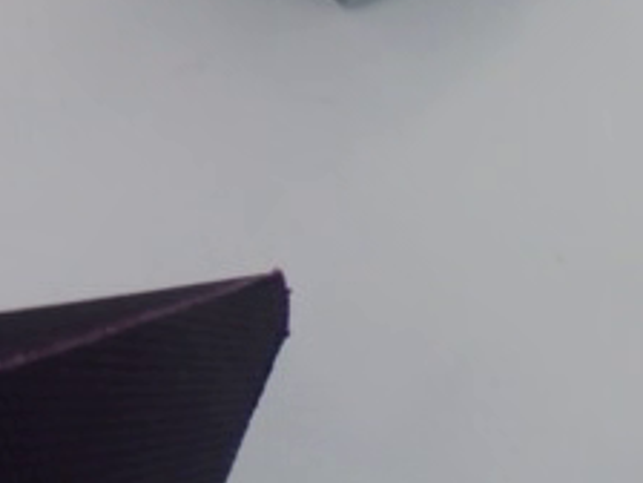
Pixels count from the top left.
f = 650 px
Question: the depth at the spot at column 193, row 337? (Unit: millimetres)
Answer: 80

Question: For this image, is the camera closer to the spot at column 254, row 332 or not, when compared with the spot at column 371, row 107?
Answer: yes

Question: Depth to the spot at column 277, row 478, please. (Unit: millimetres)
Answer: 183

